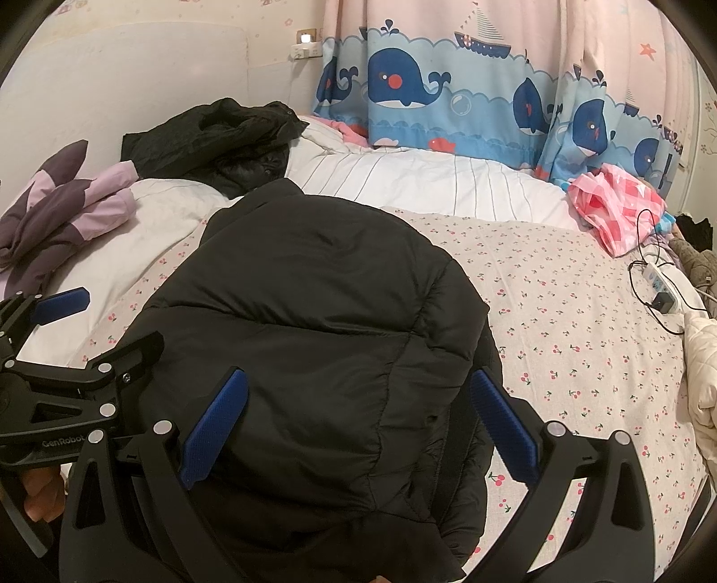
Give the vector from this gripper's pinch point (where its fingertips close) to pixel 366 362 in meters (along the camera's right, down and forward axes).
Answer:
(0.005, 0.001, 0.017)

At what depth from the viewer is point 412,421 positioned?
140 mm

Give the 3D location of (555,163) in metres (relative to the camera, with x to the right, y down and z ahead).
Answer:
(0.694, -0.449, 0.695)

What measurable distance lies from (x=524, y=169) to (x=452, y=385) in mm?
1065

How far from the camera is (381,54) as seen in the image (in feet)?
2.27

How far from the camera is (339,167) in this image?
76.5 centimetres

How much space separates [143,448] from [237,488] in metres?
0.08

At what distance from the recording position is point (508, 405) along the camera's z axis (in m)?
0.08

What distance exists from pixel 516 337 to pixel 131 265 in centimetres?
62.1

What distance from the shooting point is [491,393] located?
3.48 inches

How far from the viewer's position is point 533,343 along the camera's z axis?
0.32 meters

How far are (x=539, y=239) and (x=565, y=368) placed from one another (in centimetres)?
36.3

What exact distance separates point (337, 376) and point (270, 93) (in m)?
1.35

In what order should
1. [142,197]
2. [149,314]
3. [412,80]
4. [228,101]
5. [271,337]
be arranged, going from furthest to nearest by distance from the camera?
1. [412,80]
2. [228,101]
3. [142,197]
4. [149,314]
5. [271,337]

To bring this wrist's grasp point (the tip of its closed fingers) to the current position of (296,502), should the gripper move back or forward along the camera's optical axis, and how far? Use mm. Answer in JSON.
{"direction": "back", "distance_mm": 27}

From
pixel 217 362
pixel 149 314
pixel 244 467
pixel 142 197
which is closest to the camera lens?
pixel 244 467

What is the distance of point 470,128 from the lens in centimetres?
81.2

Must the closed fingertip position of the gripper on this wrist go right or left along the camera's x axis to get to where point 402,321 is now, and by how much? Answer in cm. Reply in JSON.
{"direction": "right", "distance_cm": 3.0}

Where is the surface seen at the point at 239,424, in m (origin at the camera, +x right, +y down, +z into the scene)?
(-0.054, 0.062, 0.110)

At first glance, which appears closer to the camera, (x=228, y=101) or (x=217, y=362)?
(x=217, y=362)

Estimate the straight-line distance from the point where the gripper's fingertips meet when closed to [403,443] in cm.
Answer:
5.2

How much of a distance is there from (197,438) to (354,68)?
1.13 meters

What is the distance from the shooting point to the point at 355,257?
0.18 metres

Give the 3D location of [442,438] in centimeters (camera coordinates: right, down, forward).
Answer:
(6.8, 11.3, 18.4)

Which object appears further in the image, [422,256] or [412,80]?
[412,80]

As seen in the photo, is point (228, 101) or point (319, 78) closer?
point (228, 101)

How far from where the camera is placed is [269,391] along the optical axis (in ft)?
0.41
